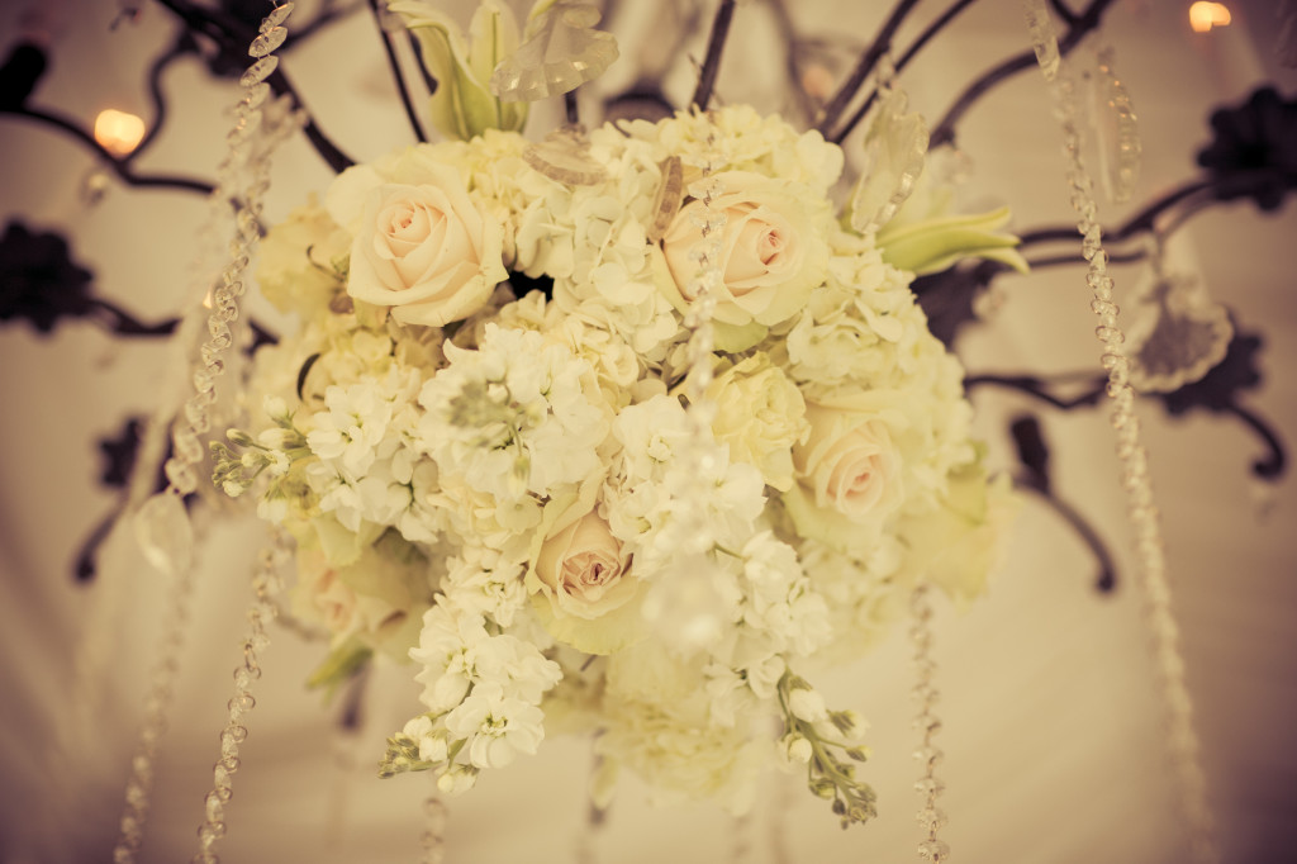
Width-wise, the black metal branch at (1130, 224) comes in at 0.4 inches.
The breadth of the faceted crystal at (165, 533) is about 1.2 inches.
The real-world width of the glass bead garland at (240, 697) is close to 0.5 inches.
